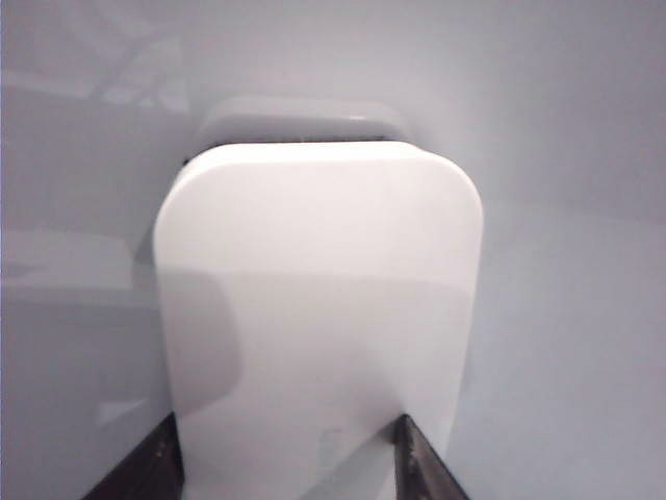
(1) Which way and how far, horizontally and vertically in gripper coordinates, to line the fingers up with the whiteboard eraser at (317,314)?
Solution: 0.005 m right, then 0.022 m up.
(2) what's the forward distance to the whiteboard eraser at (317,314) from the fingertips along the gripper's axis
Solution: 0.011 m.
